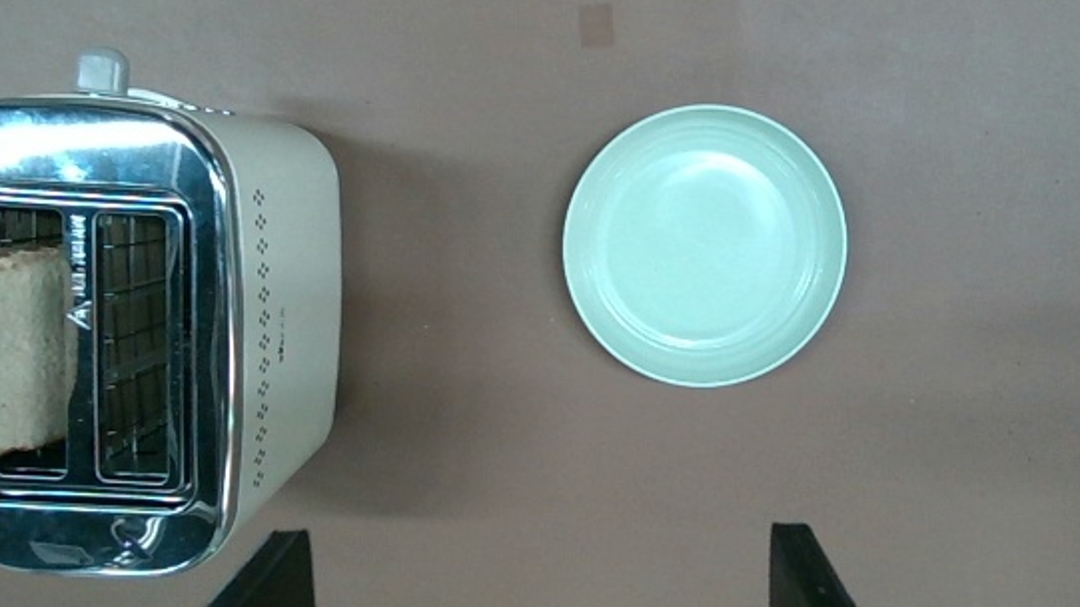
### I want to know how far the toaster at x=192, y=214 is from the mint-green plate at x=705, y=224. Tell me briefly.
Measured in 3D, the distance from the toaster at x=192, y=214 to the mint-green plate at x=705, y=224 is 0.329m.

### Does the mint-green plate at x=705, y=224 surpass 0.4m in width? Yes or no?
no

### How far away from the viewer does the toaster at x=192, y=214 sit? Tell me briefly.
The depth of the toaster at x=192, y=214 is 0.380m.

